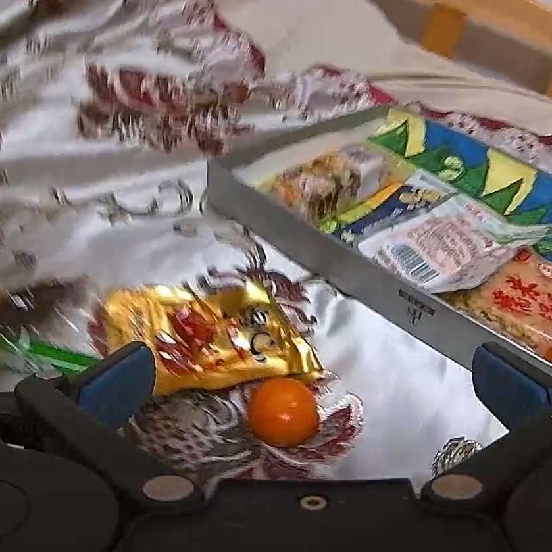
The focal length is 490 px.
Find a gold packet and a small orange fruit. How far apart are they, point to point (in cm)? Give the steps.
Gold packet: at (229, 337), depth ≈ 24.2 cm
Small orange fruit: at (280, 411), depth ≈ 21.7 cm
Gap in the image plane ≈ 4.0 cm
Depth gap = 24.2 − 21.7 = 2.5 cm
Straight-line distance = √(gap in the image plane² + depth gap²) = √(4.0² + 2.5²) = 4.7 cm
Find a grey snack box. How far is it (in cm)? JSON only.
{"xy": [448, 331], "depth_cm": 25.6}
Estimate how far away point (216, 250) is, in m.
0.307
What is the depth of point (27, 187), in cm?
29.6
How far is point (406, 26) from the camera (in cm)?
64.7
